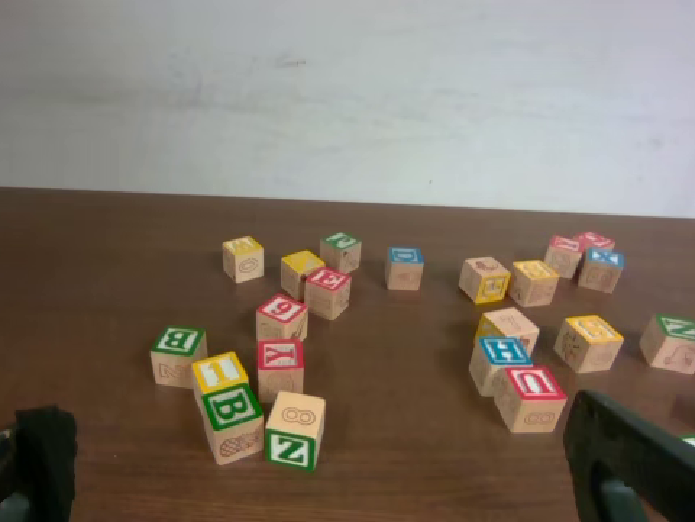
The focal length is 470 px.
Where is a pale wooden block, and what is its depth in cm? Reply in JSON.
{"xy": [674, 340], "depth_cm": 35.2}
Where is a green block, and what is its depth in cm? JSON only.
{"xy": [291, 448], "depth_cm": 27.0}
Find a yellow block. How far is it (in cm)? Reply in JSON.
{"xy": [220, 374], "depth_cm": 30.2}
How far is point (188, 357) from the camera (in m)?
0.317
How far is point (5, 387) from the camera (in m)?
0.326
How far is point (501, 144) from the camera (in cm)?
58.4
